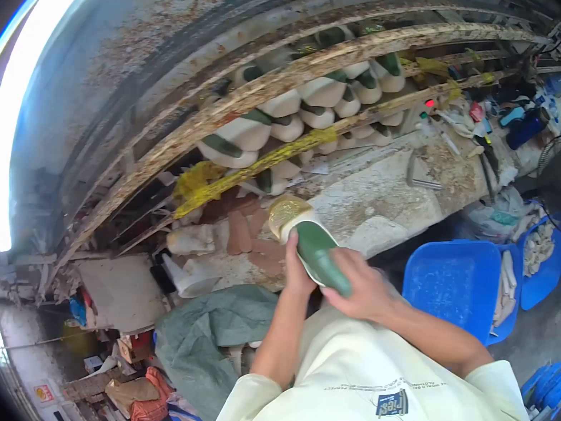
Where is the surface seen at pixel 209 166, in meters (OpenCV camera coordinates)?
(-0.191, -0.119, 0.563)

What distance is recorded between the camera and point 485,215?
2.174 ft

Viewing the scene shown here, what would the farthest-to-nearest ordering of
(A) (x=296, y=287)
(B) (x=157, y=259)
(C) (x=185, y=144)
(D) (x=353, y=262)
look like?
1. (B) (x=157, y=259)
2. (A) (x=296, y=287)
3. (D) (x=353, y=262)
4. (C) (x=185, y=144)

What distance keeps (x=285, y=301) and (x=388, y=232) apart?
45.1cm

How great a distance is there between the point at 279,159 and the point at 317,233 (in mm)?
197

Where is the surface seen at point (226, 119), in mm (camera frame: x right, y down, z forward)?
(-81, -133, 296)

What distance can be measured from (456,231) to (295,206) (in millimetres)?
1172

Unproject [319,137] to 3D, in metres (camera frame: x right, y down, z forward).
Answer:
(0.089, -0.168, 0.484)

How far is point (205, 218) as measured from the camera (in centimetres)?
88.5

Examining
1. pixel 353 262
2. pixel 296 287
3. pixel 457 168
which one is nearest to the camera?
pixel 353 262

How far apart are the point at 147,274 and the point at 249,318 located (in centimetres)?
56.0

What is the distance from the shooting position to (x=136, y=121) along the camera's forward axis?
36.8cm

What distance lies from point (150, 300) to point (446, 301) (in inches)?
52.09

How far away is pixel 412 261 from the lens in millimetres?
758

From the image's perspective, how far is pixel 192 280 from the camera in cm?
70.1

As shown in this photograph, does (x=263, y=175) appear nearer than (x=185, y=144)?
No

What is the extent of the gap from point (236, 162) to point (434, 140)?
2.355 feet

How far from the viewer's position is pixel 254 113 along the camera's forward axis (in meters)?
0.46

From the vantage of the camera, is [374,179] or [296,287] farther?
[374,179]

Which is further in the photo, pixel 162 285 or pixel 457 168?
pixel 162 285

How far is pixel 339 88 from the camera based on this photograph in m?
0.37

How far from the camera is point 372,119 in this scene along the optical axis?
1.541 ft

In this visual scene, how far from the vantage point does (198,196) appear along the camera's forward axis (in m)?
0.57
